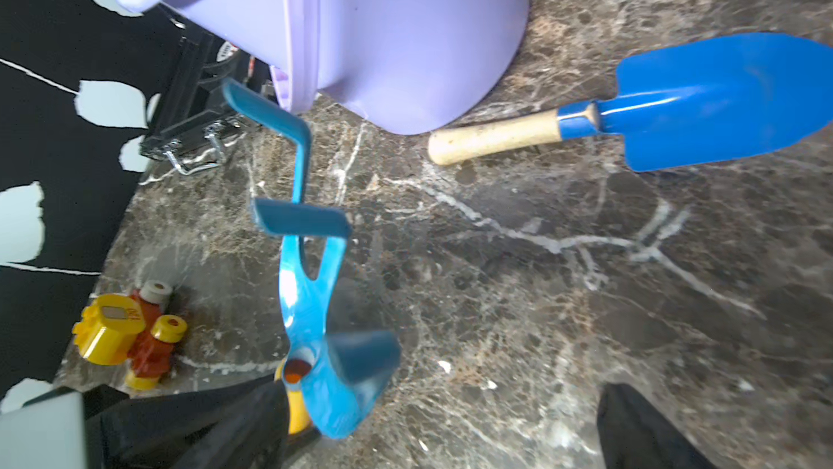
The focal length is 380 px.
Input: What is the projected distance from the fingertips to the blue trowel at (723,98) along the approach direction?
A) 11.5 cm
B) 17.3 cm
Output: A
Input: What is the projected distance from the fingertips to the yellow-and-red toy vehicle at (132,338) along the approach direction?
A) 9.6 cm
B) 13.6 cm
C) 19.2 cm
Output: C
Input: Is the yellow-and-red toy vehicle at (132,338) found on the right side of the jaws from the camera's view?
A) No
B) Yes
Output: A
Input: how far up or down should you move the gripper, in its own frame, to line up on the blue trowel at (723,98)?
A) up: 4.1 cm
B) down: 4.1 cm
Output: A
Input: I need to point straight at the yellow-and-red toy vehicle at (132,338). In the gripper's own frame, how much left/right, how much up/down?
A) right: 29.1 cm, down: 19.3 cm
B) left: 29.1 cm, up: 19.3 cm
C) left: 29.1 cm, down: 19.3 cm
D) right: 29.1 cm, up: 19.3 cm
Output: C
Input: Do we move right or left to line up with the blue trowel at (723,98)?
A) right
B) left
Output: A
